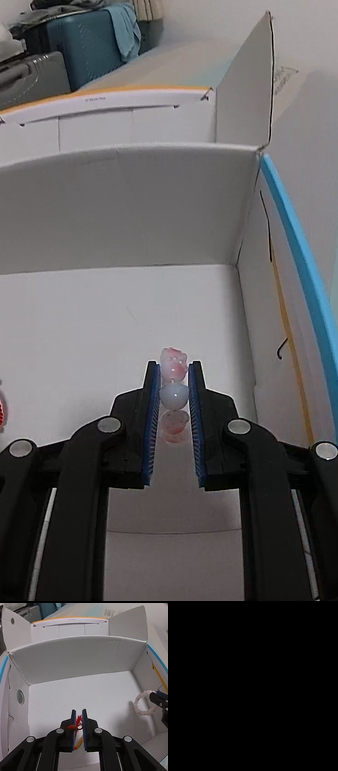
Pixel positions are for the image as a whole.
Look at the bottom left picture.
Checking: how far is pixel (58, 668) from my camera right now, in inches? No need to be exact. Roughly 8 in
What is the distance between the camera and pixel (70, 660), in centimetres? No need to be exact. Roughly 21 cm
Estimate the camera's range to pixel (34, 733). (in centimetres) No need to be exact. Roughly 17 cm
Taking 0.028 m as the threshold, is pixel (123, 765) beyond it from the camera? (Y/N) Y
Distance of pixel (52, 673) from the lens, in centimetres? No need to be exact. Roughly 22 cm
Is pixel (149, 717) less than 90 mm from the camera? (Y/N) N
